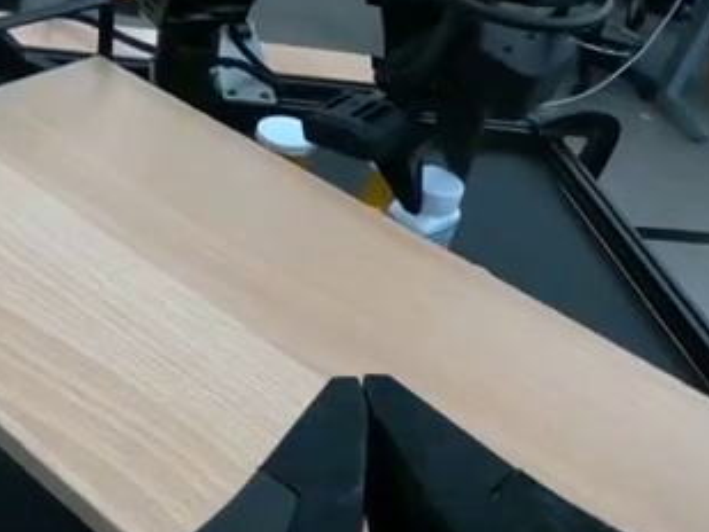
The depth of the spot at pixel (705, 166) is 291 centimetres.
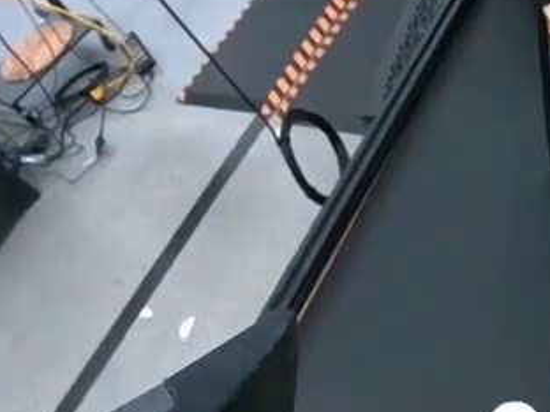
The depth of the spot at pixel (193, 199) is 204 centimetres.
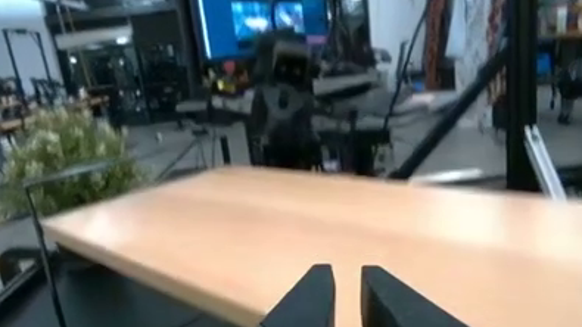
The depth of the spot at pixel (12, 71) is 434 centimetres.
